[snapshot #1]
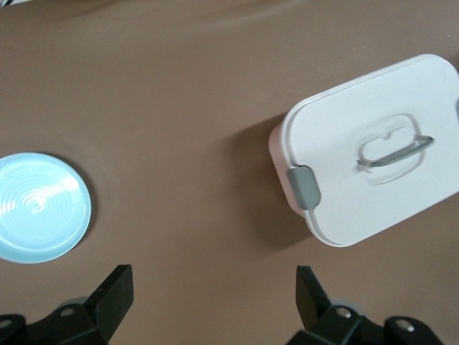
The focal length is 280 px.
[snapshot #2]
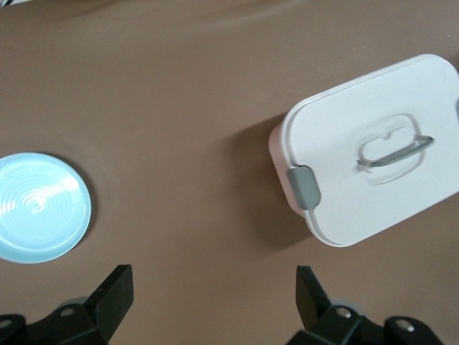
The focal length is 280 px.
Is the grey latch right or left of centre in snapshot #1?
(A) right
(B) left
A
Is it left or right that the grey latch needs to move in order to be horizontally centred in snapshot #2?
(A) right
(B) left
B
